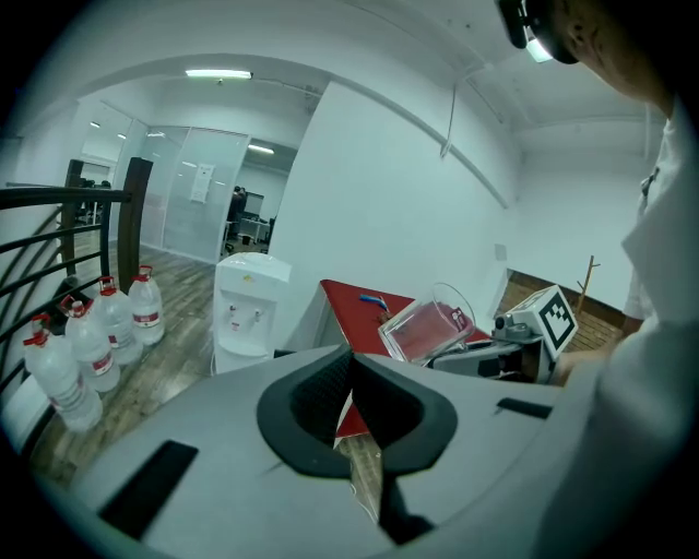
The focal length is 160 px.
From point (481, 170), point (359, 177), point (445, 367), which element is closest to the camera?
point (445, 367)

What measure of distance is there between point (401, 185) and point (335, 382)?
1302mm

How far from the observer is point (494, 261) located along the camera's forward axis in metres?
1.67

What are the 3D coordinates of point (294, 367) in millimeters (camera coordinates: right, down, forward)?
(-28, 44, 73)

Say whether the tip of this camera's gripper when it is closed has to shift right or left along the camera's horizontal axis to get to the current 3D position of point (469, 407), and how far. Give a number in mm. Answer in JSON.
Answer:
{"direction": "right", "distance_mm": 34}

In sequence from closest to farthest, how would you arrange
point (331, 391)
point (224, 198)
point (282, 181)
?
point (331, 391) < point (224, 198) < point (282, 181)

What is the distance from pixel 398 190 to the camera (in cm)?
109.4

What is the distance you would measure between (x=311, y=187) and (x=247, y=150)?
8.912 ft

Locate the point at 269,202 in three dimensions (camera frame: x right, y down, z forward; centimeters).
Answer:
(-235.9, -217.2, 426.2)

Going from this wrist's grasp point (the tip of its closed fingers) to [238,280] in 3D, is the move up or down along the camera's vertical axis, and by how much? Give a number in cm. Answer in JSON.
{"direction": "up", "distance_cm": 4.2}

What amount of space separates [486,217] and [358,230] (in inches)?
59.40

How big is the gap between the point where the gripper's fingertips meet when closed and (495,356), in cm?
15.8

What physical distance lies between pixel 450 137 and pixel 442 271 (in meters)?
1.20

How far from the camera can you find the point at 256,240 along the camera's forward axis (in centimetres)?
452.4

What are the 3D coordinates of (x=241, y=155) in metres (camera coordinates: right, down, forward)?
(-1.884, -2.115, 2.162)

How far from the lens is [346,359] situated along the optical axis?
95mm

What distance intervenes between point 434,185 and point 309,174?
97.3 cm

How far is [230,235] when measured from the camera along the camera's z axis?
373.7 centimetres

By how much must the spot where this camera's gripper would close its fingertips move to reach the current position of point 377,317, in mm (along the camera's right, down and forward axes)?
(124, 144, 685)

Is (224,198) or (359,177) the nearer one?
(359,177)

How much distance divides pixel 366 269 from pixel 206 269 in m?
2.77

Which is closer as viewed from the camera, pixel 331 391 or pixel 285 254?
pixel 331 391

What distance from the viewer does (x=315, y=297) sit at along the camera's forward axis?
1.15 m

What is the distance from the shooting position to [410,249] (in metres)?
1.25

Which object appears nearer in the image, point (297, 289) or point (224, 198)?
point (297, 289)

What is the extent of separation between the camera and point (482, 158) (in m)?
1.18

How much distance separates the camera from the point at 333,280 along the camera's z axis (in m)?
1.15
